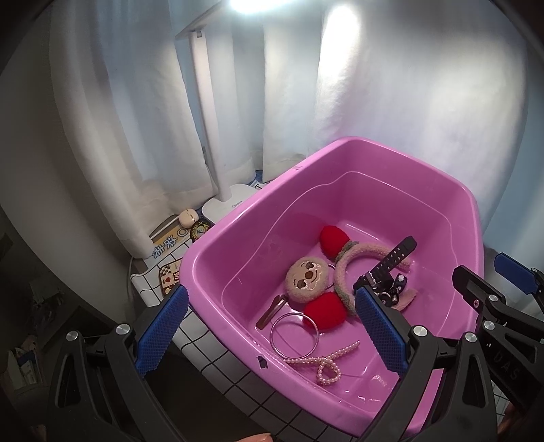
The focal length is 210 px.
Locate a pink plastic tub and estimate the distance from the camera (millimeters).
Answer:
(306,163), 252 millimeters

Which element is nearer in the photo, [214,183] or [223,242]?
[223,242]

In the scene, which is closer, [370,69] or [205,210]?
[370,69]

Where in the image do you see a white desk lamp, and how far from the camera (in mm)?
(224, 201), 463 mm

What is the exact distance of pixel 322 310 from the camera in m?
0.27

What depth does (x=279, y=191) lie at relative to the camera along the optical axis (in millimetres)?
228

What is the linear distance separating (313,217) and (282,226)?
3.20 inches

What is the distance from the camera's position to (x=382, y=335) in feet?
0.24

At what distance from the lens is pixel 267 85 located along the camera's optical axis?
12.73 inches

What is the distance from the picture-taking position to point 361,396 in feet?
0.66

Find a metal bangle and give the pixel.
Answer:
(294, 335)

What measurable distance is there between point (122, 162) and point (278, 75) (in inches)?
13.43

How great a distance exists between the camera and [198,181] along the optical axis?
0.42 metres

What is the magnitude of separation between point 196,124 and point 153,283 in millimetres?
316

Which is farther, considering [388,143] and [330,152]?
[388,143]

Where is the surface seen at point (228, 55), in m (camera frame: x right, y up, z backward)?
(-0.079, 0.322, -0.281)

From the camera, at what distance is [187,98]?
0.29m

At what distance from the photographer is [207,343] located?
265mm

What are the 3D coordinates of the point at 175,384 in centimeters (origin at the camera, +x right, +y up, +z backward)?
(-37.1, -60.8, -57.5)

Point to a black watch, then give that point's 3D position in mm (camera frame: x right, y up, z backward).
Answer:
(391, 264), at (161, -47, -241)

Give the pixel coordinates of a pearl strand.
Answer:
[323, 366]

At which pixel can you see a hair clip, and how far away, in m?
(270,311), 0.303 m
